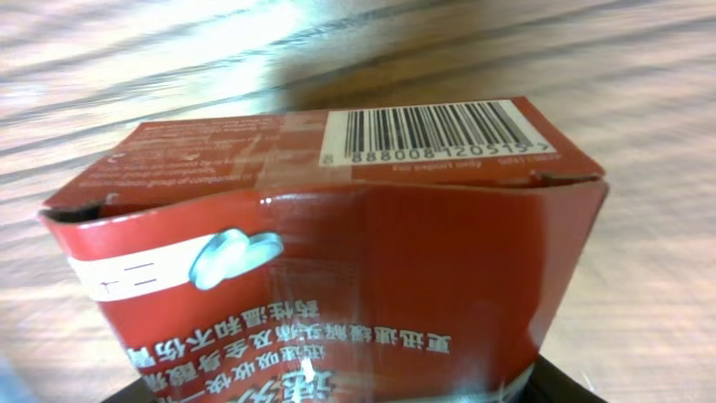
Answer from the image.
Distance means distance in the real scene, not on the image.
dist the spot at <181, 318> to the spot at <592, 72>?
The actual distance between the spot at <181, 318> and the spot at <592, 72> is close to 11.7 cm.

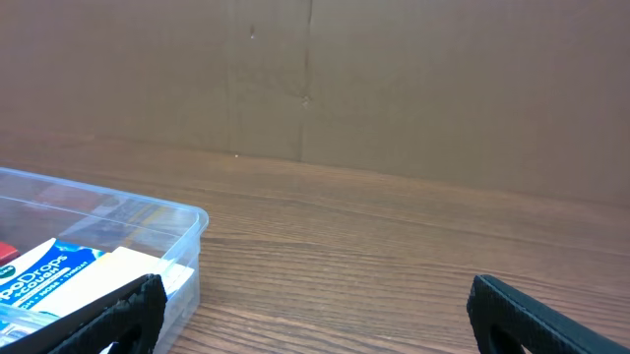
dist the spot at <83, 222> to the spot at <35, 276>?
The actual distance between the spot at <83, 222> and the spot at <35, 276> is close to 6.0 cm.

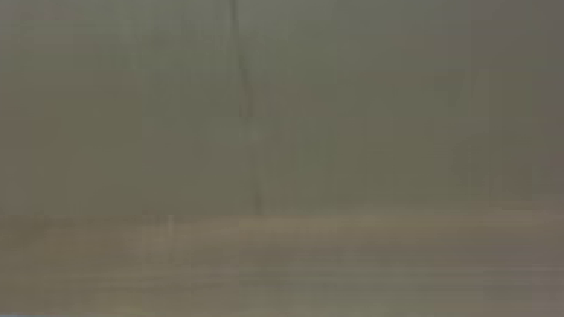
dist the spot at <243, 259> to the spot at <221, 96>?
The actual distance between the spot at <243, 259> and the spot at <221, 96> is close to 20.4 cm.

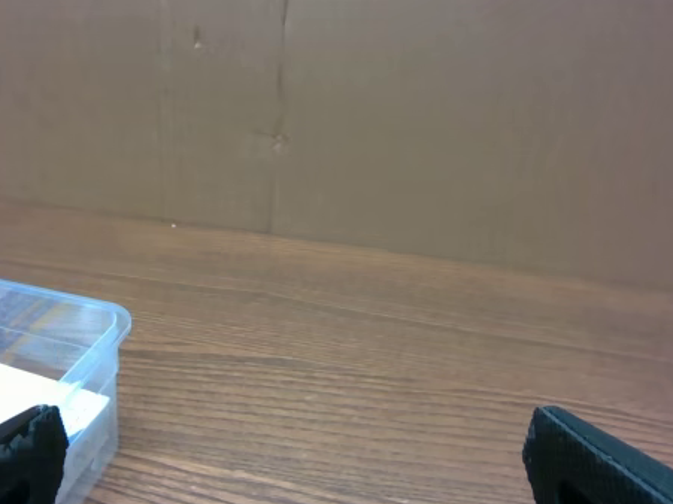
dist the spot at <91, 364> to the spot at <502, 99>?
The actual distance between the spot at <91, 364> and the spot at <502, 99> is close to 49.5 cm.

